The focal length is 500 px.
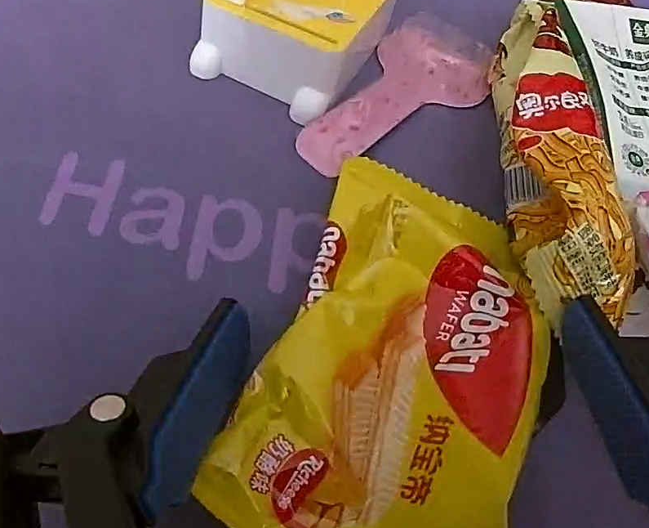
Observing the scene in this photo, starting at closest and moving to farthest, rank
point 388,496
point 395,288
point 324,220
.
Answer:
point 388,496
point 395,288
point 324,220

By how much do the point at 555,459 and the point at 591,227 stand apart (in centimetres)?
6.7

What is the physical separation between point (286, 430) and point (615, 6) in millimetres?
218

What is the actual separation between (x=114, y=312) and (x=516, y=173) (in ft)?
0.38

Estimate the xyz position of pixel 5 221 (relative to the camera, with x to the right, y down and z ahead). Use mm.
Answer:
(-98, -8, 130)

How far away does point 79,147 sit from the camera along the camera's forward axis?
0.15 metres

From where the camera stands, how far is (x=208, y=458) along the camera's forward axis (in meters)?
0.10

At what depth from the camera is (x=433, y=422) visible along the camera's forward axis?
107 mm

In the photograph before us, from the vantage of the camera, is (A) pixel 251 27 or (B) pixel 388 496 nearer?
(B) pixel 388 496

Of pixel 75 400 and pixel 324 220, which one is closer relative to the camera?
pixel 75 400

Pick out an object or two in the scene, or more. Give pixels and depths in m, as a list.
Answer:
- pink toy (401, 86): 0.182 m
- noodle packet (564, 184): 0.114 m
- white-and-green carton (633, 86): 0.162 m
- yellow wafer bag (401, 396): 0.110 m

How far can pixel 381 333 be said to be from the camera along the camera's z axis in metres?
0.12

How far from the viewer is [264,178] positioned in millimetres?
153

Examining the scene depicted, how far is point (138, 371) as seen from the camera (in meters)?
0.12

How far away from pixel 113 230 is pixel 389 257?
0.257 ft

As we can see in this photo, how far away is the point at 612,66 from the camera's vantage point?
0.17 meters

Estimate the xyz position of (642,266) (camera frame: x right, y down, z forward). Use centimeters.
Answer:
(8.9, 0.3, 12.2)

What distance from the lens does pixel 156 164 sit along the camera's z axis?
0.15m
